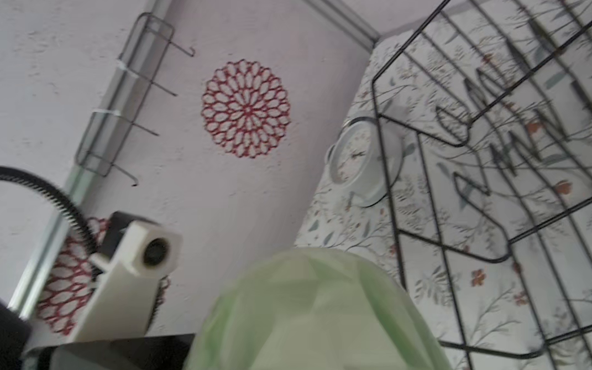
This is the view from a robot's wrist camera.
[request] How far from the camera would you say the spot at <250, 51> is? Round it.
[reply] 0.70 metres
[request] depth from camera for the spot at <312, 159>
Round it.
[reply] 0.78 metres
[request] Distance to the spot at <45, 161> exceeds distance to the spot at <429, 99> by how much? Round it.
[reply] 0.09 metres
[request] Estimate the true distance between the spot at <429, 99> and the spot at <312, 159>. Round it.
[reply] 0.31 metres
